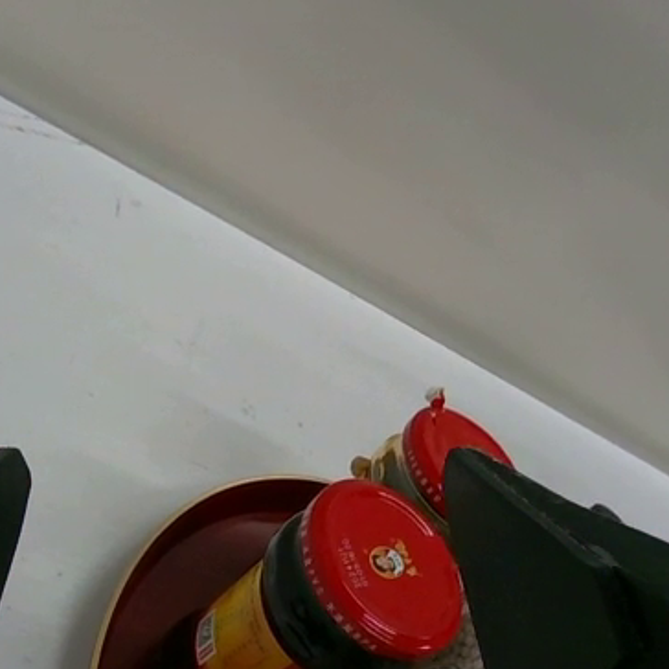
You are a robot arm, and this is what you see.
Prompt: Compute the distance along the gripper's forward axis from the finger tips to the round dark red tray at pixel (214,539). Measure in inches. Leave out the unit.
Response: 3.9

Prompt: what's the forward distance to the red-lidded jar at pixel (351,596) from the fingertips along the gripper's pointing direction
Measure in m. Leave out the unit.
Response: 0.010

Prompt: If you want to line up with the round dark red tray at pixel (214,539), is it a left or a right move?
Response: left

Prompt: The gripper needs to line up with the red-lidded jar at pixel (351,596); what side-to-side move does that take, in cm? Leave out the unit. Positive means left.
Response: -3.5

